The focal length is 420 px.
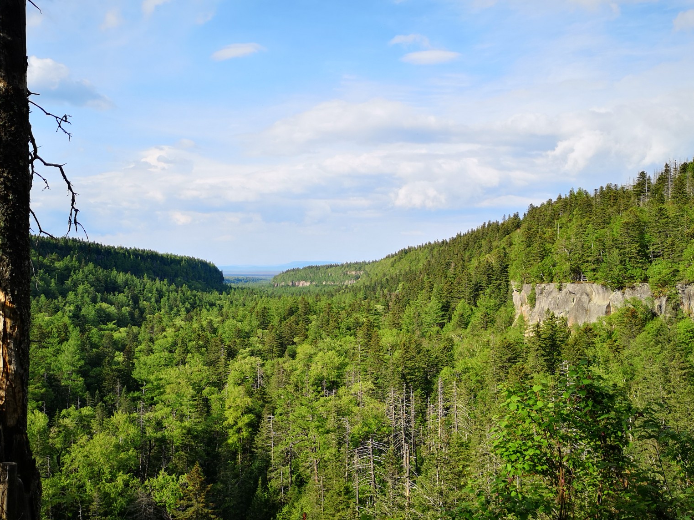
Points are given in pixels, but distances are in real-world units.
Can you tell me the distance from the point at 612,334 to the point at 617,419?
59.2 metres

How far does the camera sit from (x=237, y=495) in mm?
34569

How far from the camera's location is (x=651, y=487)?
528cm

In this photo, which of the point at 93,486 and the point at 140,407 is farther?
the point at 140,407

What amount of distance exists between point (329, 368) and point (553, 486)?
5227 cm

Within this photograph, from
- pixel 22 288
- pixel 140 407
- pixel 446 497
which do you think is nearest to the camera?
pixel 22 288

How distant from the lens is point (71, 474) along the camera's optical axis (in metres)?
29.5

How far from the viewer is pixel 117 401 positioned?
51.3 metres

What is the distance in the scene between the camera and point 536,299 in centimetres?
6881

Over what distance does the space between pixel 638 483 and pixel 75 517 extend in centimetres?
3406

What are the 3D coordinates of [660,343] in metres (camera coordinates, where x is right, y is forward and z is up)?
(33.50, 46.84, -8.97)

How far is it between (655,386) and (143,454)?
44.1 m

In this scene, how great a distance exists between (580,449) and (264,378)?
5454cm

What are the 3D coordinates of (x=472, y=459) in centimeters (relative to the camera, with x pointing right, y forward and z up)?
(827, 2842, -1331)

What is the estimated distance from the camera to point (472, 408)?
139ft

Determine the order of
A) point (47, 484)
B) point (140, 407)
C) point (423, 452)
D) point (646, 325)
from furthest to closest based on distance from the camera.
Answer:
point (646, 325)
point (140, 407)
point (423, 452)
point (47, 484)

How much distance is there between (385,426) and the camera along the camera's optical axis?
36045 mm

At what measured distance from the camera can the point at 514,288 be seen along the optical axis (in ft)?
251

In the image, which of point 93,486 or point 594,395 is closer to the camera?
point 594,395

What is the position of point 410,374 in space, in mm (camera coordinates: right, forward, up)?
(7174, 48362, -13036)

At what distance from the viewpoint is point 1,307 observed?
4487 mm

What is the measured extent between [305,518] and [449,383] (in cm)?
2763

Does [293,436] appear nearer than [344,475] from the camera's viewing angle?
No
